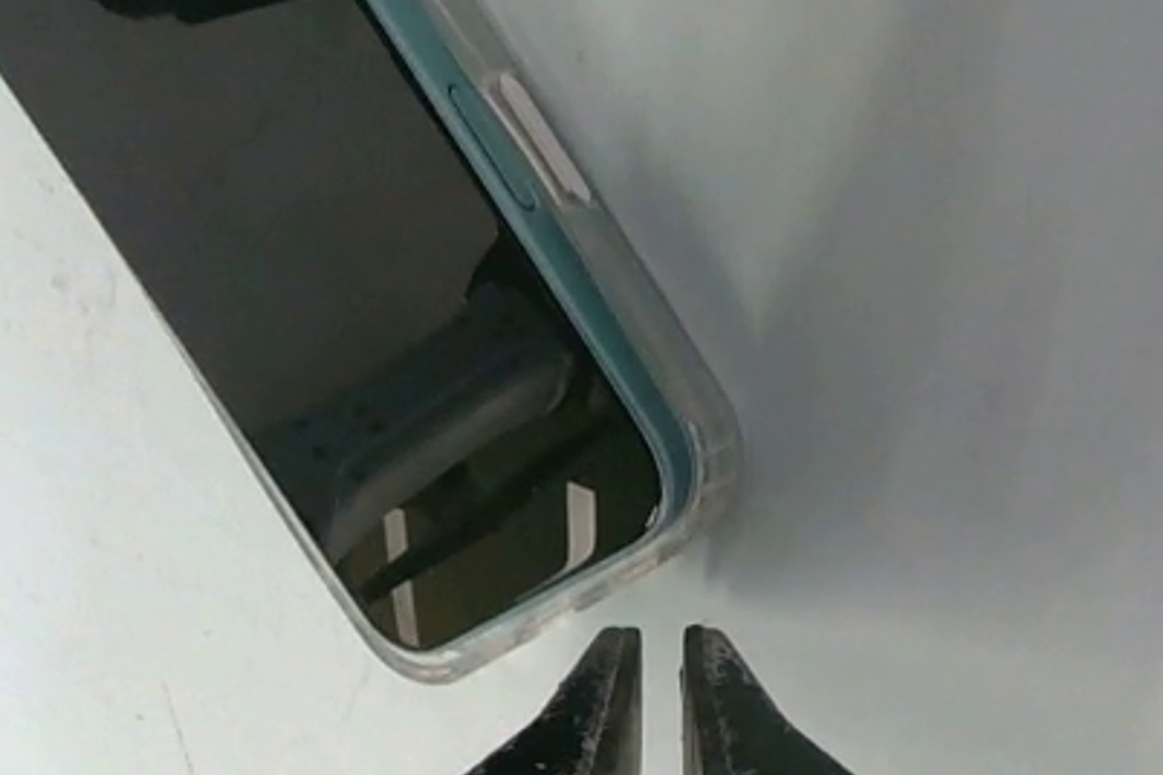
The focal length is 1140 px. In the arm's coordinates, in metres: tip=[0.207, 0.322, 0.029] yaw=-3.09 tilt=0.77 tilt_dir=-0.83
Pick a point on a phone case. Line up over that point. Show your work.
Phone case: at (704, 452)
Going straight down, the gripper lands at: (709, 623)
Gap right in the picture ≈ 0.003 m
Gap up in the picture ≈ 0.027 m
Picture right, in the arm's axes = (cos(yaw), sin(yaw)) = (cos(-3.09), sin(-3.09)) = (-0.999, -0.052)
Picture up, in the arm's axes = (-sin(yaw), cos(yaw)) = (0.052, -0.999)
Move = gap right * picture right + gap up * picture up = 0.003 * (-0.999, -0.052) + 0.027 * (0.052, -0.999) = (-0.002, -0.027) m
Goal = tip + move = (0.207, 0.322) + (-0.002, -0.027) = (0.205, 0.295) m
Distance to move = sqrt((-0.002)^2 + (-0.027)^2) = 0.027 m
Lined up before moving (within 0.02 m)? 0.027 >= 0.02, so no
